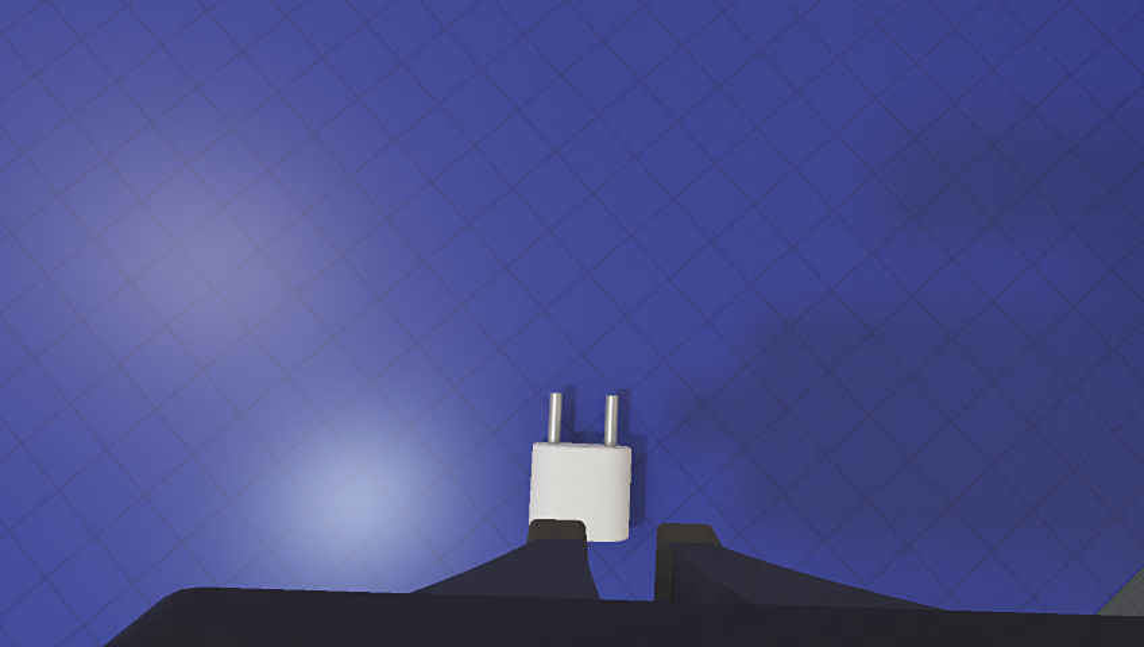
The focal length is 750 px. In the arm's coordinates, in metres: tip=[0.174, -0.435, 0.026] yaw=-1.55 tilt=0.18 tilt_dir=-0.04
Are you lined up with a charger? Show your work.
Charger: pixel (583, 477)
Where the gripper would land: (588, 494)
Offset right in the image ≈ -0.002 m
Offset up in the image ≈ 0.005 m
Image right, in the arm's axes = (cos(yaw), sin(yaw)) = (cos(-1.55), sin(-1.55)) = (0.021, -1.000)
Image up, in the arm's axes = (-sin(yaw), cos(yaw)) = (1.000, 0.021)
Move = offset right * image right + offset up * image up = -0.002 * (0.021, -1.000) + 0.005 * (1.000, 0.021) = (0.005, 0.002) m
Target = tip + move = (0.174, -0.435) + (0.005, 0.002) = (0.179, -0.433) m
Distance to move = sqrt(0.005^2 + 0.002^2) = 0.005 m
Lined up (within 0.02 m)? 0.005 < 0.02, so yes
